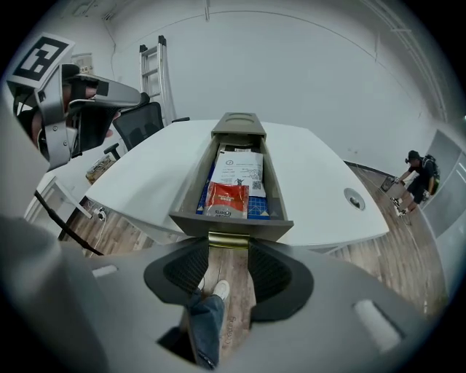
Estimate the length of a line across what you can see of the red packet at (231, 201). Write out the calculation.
True size: about 5.4 cm
Edge pixels: (206, 198), (247, 203)
Size in pixels = sqrt((247 - 206)^2 + (203 - 198)^2) = 41 px
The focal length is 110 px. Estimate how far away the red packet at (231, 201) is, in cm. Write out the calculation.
Distance = focal length * true size / size in pixels = 110 * 5.4 / 41 = 14.5 cm
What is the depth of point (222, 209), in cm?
13.7
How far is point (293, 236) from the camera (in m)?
0.130
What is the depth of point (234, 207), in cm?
13.3
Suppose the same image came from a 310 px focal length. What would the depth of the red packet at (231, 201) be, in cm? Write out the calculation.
Distance = focal length * true size / size in pixels = 310 * 5.4 / 41 = 40.8 cm
